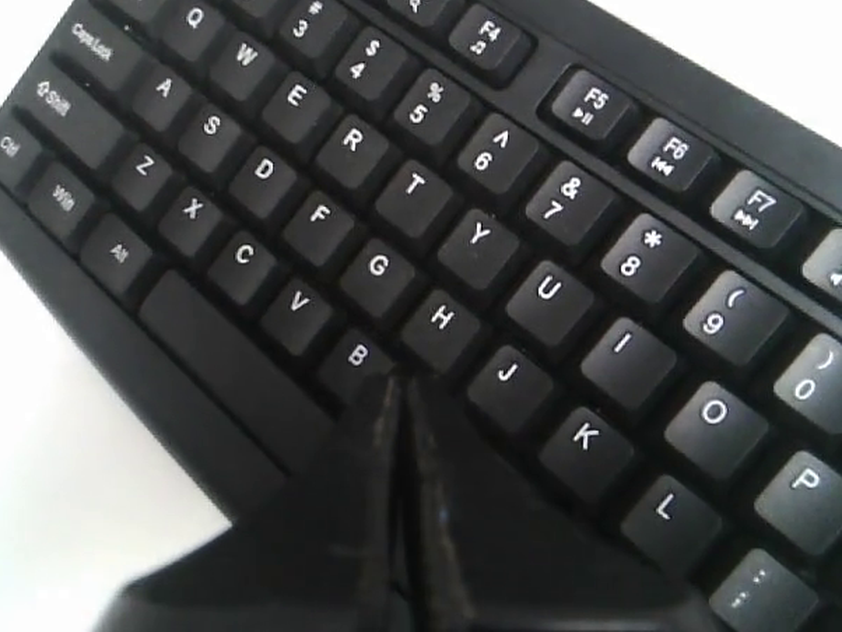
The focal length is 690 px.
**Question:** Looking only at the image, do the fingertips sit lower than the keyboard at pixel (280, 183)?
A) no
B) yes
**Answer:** B)

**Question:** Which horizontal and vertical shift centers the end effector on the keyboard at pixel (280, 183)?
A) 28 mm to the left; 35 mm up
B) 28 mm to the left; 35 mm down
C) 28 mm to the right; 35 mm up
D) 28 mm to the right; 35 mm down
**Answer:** A)

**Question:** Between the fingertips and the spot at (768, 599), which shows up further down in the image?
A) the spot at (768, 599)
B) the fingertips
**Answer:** A)

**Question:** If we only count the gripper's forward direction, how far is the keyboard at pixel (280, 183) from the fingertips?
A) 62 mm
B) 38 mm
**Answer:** A)

